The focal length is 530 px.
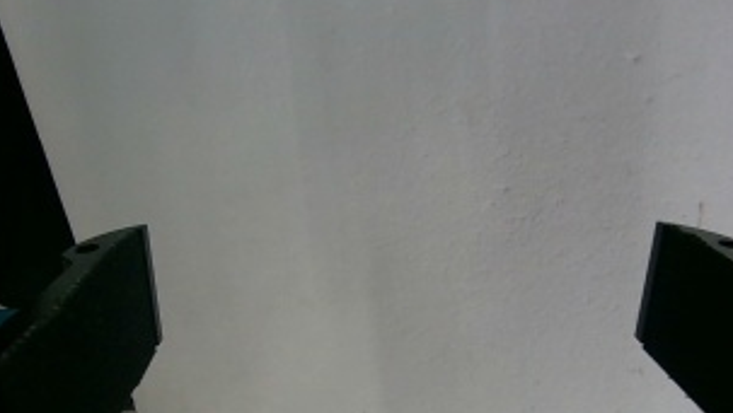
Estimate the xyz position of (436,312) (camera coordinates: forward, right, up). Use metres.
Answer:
(0.211, 0.028, -0.043)

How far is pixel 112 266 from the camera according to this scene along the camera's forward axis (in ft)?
0.264

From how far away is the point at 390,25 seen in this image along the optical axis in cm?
17.7

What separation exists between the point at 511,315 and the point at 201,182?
0.431 ft

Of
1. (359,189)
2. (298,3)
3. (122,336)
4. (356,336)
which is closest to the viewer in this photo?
(122,336)

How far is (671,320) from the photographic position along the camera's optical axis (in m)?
0.094

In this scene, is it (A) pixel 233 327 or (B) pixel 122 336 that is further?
(A) pixel 233 327

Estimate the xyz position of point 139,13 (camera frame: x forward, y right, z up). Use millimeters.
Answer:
(176, -78, 66)

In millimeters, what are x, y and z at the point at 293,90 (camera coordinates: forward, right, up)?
(183, -26, 41)

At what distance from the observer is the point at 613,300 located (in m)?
0.209

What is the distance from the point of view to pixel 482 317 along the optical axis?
0.212 m

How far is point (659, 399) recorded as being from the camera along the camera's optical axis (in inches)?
8.81

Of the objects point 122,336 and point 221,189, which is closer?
point 122,336

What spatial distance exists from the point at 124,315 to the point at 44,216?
0.485 ft

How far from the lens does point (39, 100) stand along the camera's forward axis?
0.607 feet

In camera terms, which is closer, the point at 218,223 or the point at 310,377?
the point at 218,223

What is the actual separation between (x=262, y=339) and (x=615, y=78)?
0.541 ft

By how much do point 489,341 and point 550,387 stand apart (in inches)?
1.36

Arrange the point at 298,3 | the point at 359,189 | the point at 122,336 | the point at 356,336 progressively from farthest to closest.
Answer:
the point at 356,336
the point at 359,189
the point at 298,3
the point at 122,336

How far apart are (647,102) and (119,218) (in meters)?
0.197

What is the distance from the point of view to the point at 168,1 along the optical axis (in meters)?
0.174

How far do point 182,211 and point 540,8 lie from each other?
0.478ft

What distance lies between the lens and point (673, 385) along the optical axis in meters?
0.222
